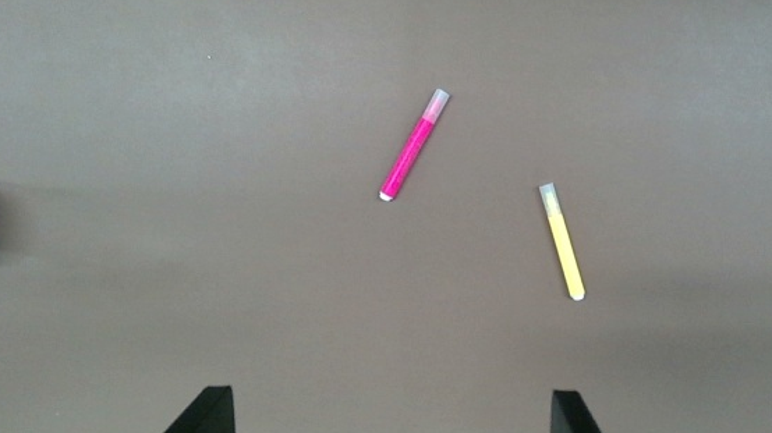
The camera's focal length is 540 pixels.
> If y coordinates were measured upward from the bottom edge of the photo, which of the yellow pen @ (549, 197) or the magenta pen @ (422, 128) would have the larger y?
The magenta pen.
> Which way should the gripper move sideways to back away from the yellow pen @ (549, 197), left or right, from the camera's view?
Left.
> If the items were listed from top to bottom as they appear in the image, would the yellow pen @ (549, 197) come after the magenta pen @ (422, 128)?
Yes.
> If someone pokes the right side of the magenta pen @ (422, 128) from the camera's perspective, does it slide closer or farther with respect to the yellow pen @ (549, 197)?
Farther.
